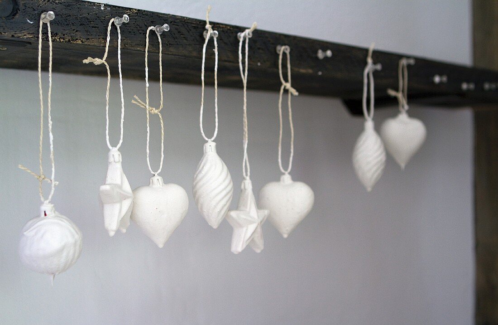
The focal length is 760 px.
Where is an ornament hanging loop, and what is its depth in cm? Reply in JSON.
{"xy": [244, 82], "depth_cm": 70.1}
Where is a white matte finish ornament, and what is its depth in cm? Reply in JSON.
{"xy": [116, 196], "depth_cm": 60.7}
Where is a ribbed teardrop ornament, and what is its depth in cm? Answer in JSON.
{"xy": [213, 186], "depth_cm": 65.0}
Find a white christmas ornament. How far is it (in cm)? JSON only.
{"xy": [50, 226], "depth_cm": 58.8}
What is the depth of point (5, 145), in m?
0.726
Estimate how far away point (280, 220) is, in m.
0.720
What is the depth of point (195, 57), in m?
0.670
